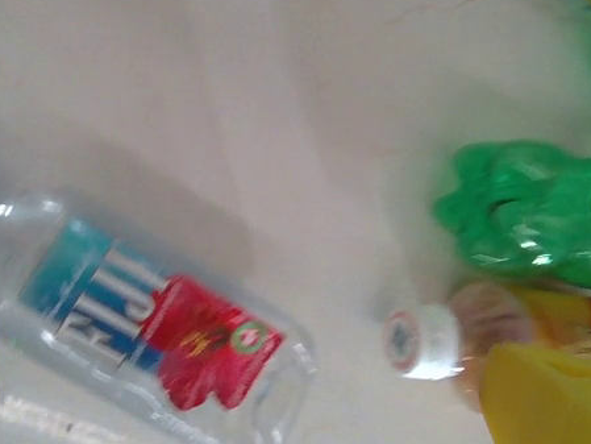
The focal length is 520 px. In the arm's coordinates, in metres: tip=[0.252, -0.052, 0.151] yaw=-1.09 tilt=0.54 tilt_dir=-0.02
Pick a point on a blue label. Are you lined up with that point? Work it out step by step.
Blue label: at (92, 285)
Where the gripper would land: (167, 290)
Gap right in the image ≈ -0.024 m
Gap up in the image ≈ 0.004 m
Image right, in the arm's axes = (cos(yaw), sin(yaw)) = (cos(-1.09), sin(-1.09)) = (0.462, -0.887)
Image up, in the arm's axes = (-sin(yaw), cos(yaw)) = (0.887, 0.462)
Move = gap right × image right + gap up × image up = -0.024 × (0.462, -0.887) + 0.004 × (0.887, 0.462) = (-0.008, 0.023) m
New position = tip + move = (0.252, -0.052) + (-0.008, 0.023) = (0.244, -0.029) m
Distance to move = √((-0.008)² + 0.023²) = 0.024 m
Lined up (within 0.02 m)? 0.024 ≥ 0.02, so no
